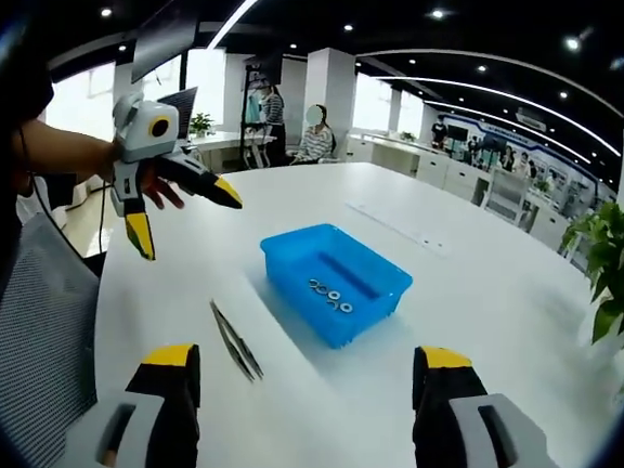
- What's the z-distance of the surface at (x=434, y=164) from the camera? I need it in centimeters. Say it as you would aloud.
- Two hundred thirty centimetres
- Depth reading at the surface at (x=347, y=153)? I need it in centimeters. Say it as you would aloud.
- Three hundred sixty centimetres
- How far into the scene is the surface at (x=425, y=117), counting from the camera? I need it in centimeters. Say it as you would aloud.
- Five hundred thirty-nine centimetres
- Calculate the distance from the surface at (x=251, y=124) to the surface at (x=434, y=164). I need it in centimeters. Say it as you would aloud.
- Two hundred one centimetres
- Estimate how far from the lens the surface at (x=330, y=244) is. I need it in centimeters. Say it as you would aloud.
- Thirty-six centimetres
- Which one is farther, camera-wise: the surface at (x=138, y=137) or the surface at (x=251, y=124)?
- The surface at (x=251, y=124)
